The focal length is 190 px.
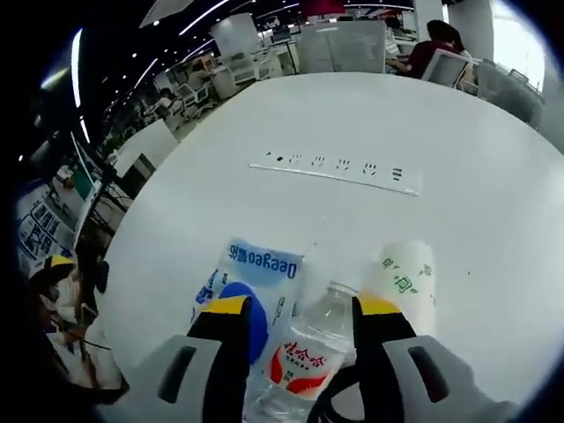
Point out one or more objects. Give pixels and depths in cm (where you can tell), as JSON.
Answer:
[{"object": "water bottle", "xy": [304, 353]}, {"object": "power strip", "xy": [334, 168], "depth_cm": 29.6}, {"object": "white paper cup", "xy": [401, 281]}]

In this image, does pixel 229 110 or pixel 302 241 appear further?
pixel 229 110

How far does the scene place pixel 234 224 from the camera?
11.16 inches

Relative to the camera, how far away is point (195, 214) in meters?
0.324

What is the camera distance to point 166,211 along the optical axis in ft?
1.190

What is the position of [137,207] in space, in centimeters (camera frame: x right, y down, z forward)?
(-50.5, -2.3, 43.1)

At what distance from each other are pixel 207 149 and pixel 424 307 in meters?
0.569

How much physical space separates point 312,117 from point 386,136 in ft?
0.623

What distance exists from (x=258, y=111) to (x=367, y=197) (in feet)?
1.541

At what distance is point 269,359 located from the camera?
0.157 meters

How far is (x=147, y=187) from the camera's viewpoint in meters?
0.481

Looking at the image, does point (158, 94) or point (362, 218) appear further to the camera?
point (158, 94)

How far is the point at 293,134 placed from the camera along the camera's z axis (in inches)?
15.18

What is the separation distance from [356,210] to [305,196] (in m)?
0.079

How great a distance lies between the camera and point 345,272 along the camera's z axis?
0.202 metres

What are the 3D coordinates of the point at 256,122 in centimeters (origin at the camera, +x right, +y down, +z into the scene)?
(-11.5, -26.2, 47.4)

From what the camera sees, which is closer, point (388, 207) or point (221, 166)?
point (388, 207)

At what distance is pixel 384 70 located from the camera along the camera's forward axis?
1.821ft
